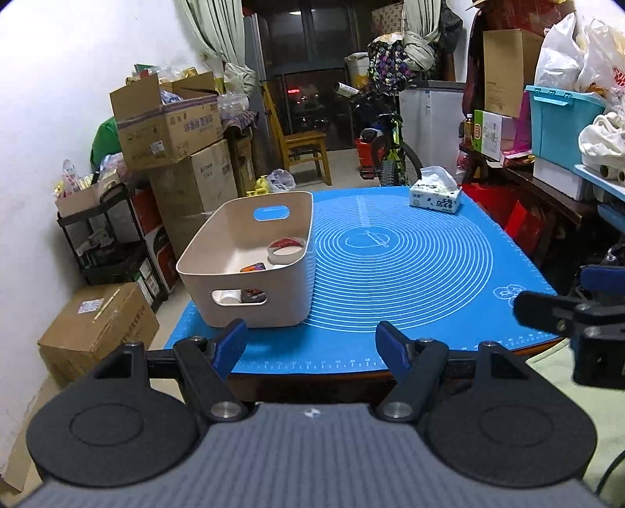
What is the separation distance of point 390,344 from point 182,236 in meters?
1.30

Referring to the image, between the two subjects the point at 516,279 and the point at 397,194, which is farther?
the point at 397,194

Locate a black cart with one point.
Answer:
(106, 235)

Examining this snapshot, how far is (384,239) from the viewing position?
0.63 meters

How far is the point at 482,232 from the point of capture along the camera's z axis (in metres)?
0.60

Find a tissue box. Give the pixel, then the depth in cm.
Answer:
(436, 199), 70.4 cm

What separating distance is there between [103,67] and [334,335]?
191.3cm

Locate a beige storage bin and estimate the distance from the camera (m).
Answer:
[250,309], 0.406 m

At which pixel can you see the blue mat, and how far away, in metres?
(410, 266), 0.529 metres

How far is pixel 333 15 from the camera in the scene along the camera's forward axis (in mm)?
2489

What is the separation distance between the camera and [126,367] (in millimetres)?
79

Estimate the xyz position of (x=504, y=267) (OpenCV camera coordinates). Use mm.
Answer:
(374, 24, 479)

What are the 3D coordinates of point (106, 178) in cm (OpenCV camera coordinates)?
(-79.7, -29.9, 90.1)

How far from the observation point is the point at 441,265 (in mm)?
515

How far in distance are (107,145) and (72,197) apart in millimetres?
425

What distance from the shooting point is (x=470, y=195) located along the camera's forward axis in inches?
48.93

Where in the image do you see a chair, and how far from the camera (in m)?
(306, 138), 2.166 m

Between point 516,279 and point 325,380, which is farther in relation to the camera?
point 516,279

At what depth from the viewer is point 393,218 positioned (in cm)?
71.3

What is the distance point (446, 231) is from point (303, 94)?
10.028 ft

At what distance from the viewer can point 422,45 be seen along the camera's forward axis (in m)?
1.62

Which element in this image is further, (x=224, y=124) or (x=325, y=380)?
(x=224, y=124)
